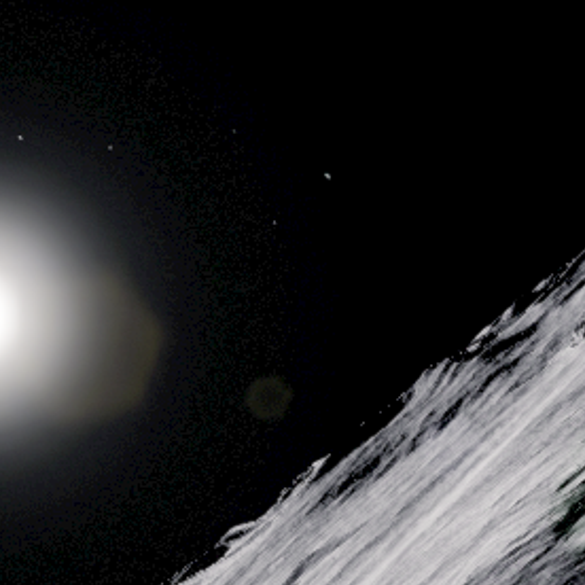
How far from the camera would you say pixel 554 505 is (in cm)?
2114

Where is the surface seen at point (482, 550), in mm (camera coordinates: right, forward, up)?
(6587, 21770, -8957)

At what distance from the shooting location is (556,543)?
56.2ft

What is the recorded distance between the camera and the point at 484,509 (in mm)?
29545

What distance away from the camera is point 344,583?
67.1 m

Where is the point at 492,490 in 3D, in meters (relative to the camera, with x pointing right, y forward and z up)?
(10.43, 33.12, -10.37)

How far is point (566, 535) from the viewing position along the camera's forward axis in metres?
17.2

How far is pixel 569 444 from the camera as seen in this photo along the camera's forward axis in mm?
30367

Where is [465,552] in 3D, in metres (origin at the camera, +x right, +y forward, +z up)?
(6.55, 23.80, -9.86)

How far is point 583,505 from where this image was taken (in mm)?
18901

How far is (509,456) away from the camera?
42354 mm

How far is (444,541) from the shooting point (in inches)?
1155
